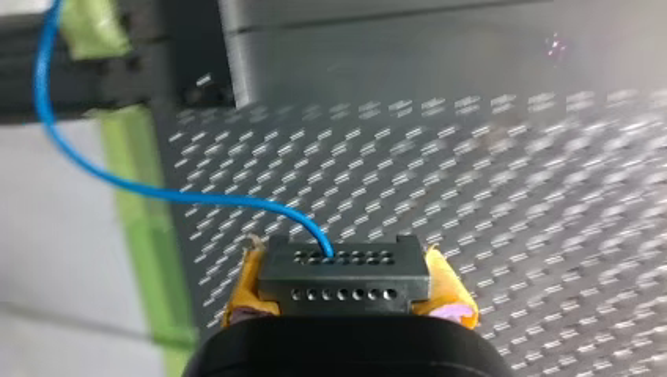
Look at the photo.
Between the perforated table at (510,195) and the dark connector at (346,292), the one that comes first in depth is the dark connector.
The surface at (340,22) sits 290mm from the camera.
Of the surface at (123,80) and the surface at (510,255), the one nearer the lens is the surface at (510,255).
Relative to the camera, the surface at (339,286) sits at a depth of 110mm.
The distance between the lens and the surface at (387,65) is 288mm.
